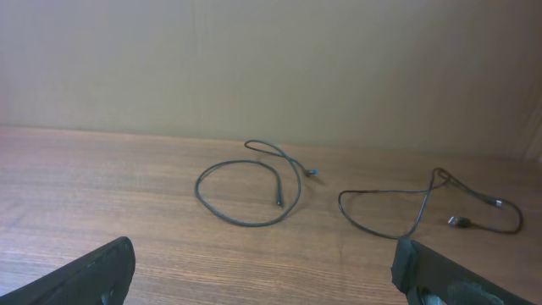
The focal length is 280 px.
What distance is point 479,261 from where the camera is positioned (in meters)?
0.335

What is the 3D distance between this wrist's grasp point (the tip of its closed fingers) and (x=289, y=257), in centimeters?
25.7

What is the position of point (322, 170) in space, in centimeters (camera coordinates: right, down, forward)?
(10.3, 3.7, 52.7)

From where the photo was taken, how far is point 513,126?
586 mm

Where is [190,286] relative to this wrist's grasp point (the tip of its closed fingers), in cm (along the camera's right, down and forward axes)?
(-8.3, 11.0, 19.7)

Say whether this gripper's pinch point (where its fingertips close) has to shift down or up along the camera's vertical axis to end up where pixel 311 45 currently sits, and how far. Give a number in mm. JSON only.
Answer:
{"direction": "up", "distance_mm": 248}

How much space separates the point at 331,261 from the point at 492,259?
203 millimetres

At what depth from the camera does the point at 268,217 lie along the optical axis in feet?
1.312

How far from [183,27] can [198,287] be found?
489 millimetres

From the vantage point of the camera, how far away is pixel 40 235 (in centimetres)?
35.3

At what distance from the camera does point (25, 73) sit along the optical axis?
63.4 centimetres

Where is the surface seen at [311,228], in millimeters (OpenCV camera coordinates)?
(59, 106, 380)

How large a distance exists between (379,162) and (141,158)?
1.596ft

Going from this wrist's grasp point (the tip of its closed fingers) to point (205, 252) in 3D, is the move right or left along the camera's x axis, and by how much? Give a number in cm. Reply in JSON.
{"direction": "left", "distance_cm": 7.7}

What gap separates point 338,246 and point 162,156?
0.390 meters

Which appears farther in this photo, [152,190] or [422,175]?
[422,175]

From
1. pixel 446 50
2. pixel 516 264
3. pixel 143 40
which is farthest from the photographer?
pixel 143 40

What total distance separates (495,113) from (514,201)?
0.218 metres

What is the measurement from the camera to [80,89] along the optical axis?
0.639m

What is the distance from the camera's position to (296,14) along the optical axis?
1.731ft

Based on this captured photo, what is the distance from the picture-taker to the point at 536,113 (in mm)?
570

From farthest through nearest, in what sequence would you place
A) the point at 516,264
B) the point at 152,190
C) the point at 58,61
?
the point at 58,61
the point at 152,190
the point at 516,264

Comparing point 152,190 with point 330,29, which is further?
point 330,29

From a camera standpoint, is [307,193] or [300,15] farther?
[300,15]

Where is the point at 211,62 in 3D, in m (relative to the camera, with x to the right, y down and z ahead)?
(-0.122, -0.190, 0.584)

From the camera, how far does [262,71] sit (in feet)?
1.912

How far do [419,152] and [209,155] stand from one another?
468mm
